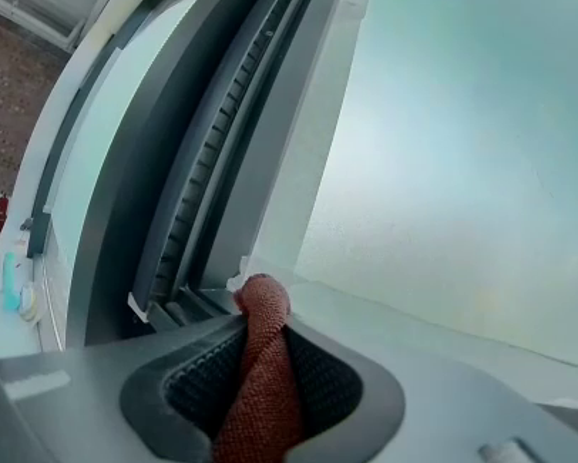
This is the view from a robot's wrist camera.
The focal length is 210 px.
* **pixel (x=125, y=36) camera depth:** 102.3cm.
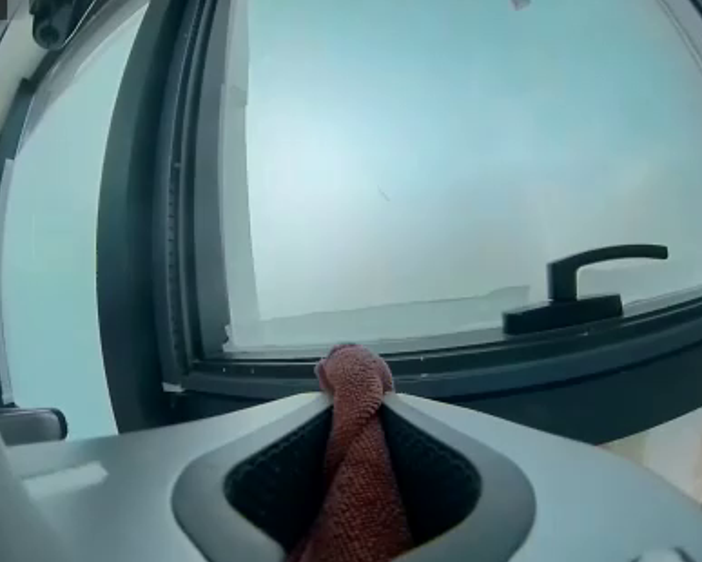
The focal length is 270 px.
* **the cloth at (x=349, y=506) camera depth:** 8.4cm.
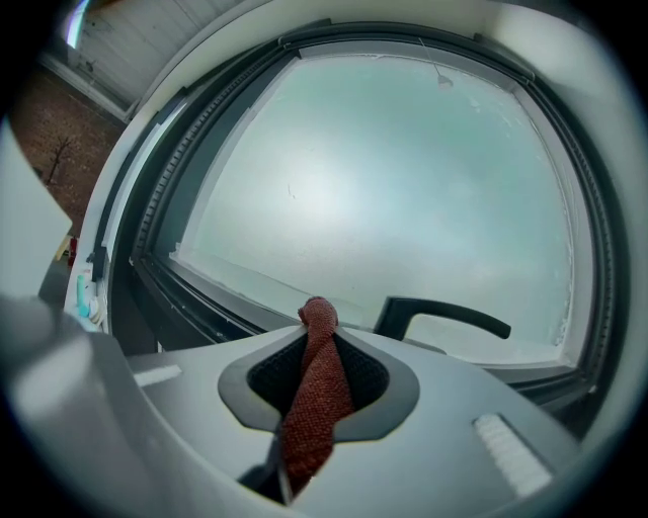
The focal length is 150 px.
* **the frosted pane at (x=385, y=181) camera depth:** 17.4cm.
